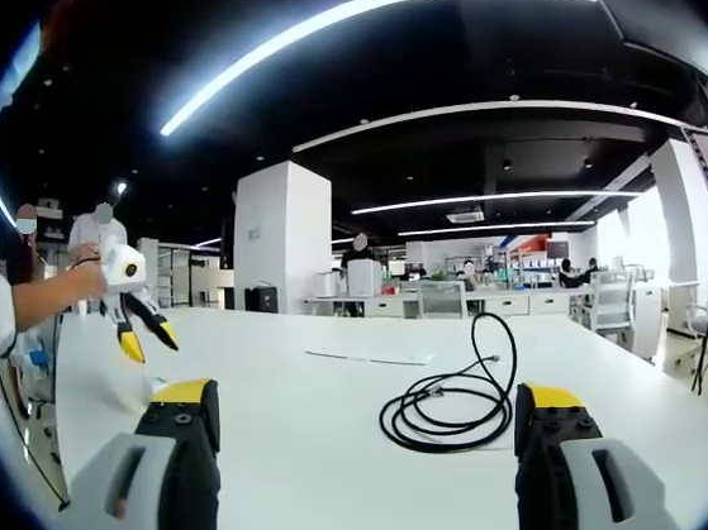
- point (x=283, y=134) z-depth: 296.3 centimeters.
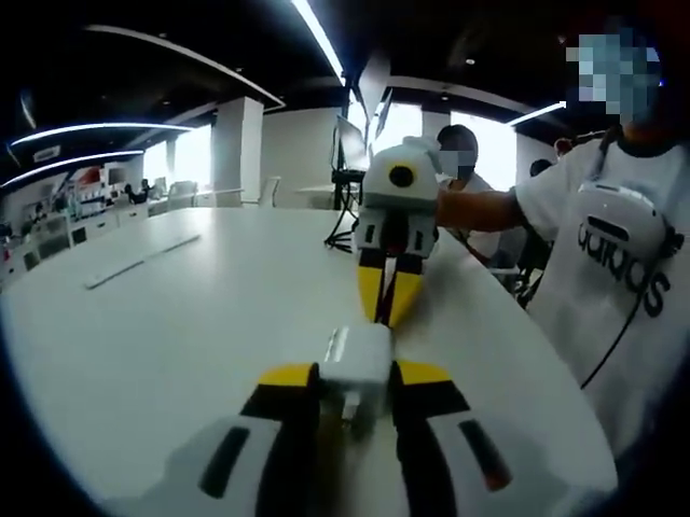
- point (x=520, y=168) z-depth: 419.8 centimeters.
